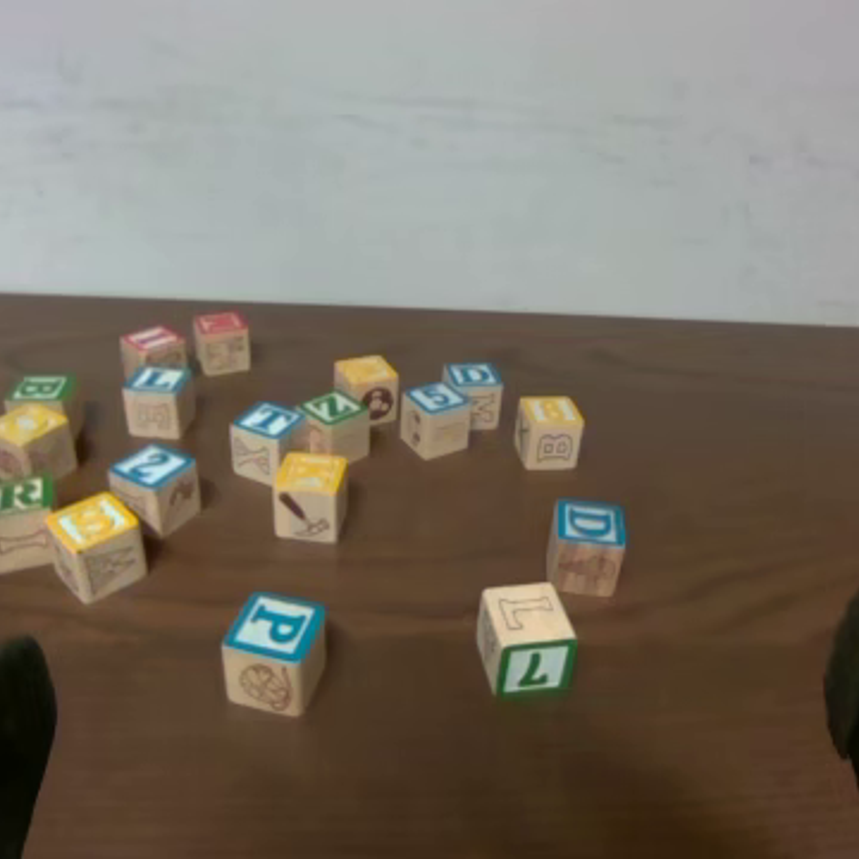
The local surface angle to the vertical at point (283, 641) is 88°.
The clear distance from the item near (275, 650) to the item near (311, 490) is 2.8 inches.
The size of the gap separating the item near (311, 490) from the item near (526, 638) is 3.6 inches.
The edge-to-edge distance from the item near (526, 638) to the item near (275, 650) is 2.3 inches.
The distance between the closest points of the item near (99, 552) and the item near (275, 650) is 2.7 inches.
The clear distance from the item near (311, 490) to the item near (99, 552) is 2.3 inches.
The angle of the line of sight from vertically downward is 59°.
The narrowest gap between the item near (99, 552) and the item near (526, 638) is 5.8 inches.
